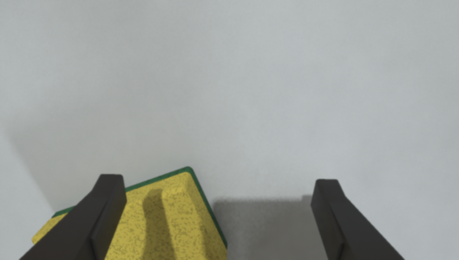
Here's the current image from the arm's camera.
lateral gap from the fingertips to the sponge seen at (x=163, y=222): Left: 1.1 inches
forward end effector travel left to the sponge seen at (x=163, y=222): 0.9 inches
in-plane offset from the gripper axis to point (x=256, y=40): Right: 0.7 inches and up: 1.5 inches
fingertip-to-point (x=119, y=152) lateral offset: Left: 2.2 inches
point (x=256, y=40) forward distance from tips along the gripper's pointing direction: 2.5 inches
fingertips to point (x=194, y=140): 2.3 inches
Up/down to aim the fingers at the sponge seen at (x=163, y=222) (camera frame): Down
